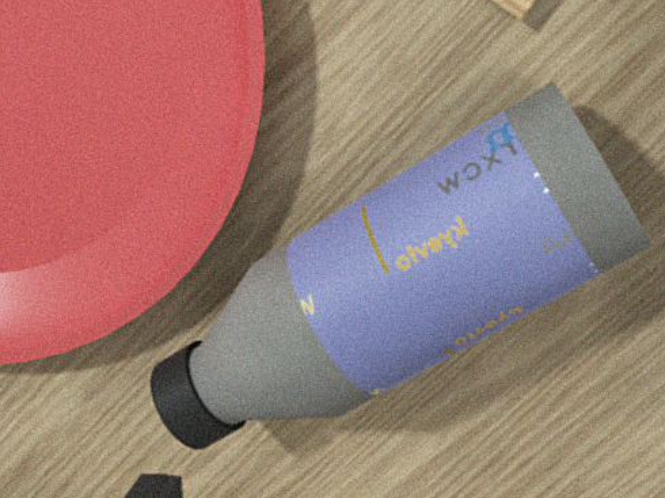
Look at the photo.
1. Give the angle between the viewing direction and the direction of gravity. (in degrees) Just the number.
21
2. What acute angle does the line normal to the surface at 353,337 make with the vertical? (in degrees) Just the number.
1
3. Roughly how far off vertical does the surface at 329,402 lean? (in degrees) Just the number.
57
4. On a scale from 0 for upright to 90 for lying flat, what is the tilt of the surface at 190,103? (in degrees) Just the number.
64
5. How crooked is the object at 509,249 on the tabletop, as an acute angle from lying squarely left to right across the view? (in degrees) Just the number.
34
